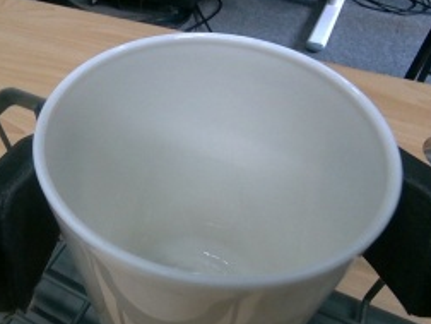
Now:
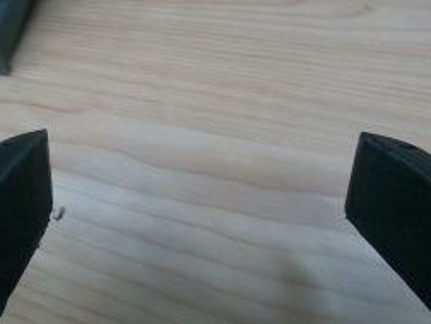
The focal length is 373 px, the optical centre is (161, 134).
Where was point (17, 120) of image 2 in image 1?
out of view
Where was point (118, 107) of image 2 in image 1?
out of view
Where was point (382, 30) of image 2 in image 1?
out of view
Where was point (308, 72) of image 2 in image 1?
out of view
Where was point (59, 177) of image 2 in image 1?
out of view
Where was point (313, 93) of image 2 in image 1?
out of view
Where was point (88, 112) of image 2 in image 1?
out of view
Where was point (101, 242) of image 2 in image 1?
out of view
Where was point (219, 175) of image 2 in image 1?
out of view
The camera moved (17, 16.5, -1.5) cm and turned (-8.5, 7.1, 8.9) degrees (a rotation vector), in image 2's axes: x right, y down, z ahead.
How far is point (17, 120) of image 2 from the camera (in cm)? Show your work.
Match in image 1: out of view, so can't triangulate
Estimated depth: about 15.6 cm
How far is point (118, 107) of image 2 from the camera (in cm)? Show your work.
Match in image 1: out of view, so can't triangulate
Estimated depth: about 15.7 cm
